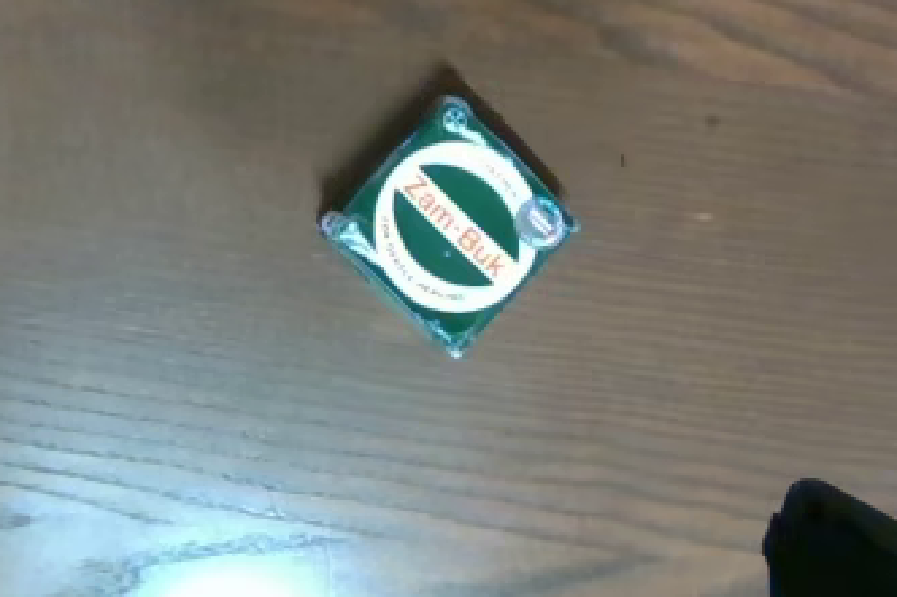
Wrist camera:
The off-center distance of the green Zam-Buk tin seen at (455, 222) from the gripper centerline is 0.038 m to the right.
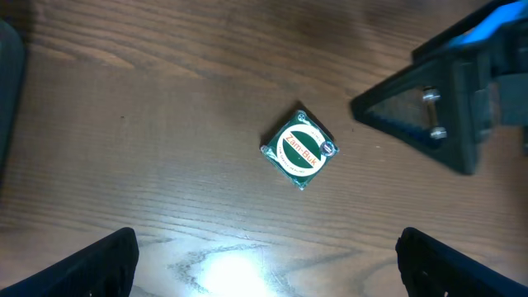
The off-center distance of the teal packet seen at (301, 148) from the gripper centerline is 0.038 m to the right.
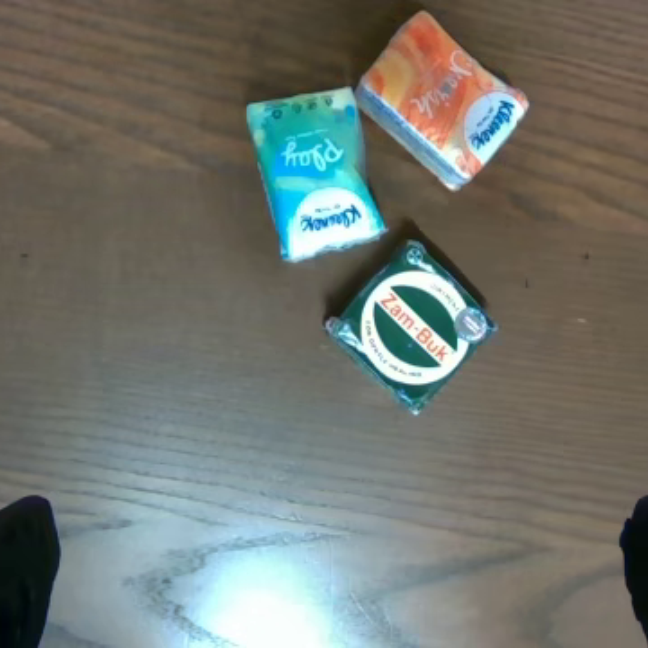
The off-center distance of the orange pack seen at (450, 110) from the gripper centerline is 0.055 m to the right.
